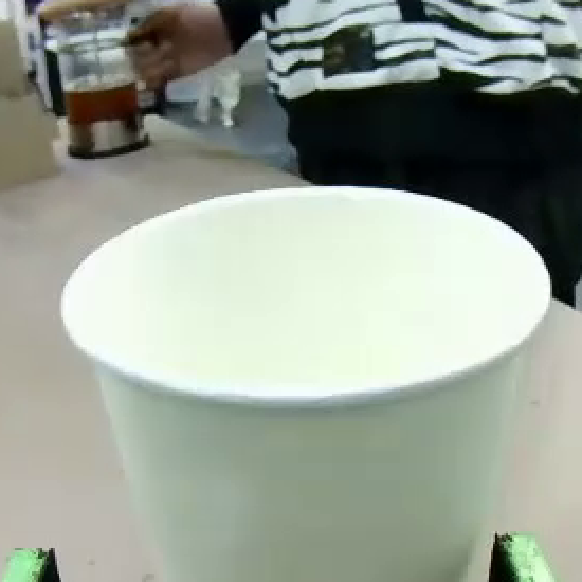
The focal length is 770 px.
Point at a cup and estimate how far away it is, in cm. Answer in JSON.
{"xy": [314, 496], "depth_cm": 11.5}
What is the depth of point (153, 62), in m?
0.851
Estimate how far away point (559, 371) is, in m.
0.398
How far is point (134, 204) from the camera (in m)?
0.716
